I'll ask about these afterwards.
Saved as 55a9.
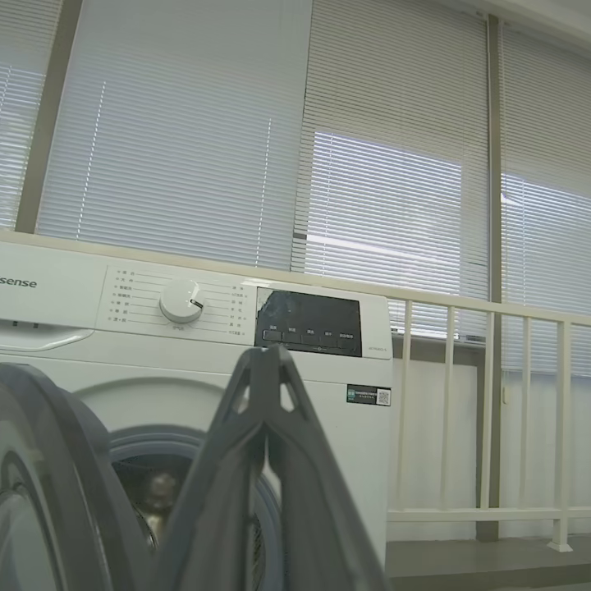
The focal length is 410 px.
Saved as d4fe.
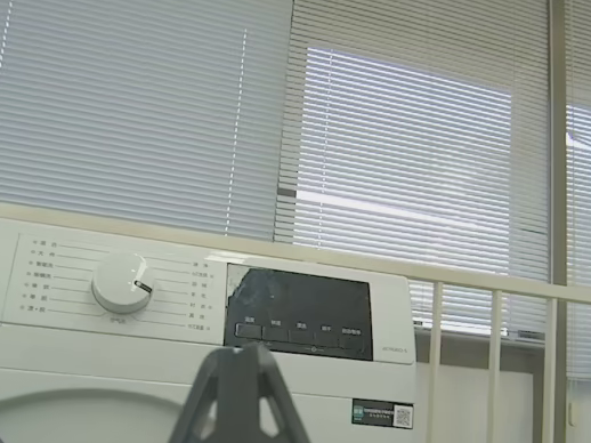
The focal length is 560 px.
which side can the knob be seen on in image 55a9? left
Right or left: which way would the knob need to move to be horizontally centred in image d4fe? right
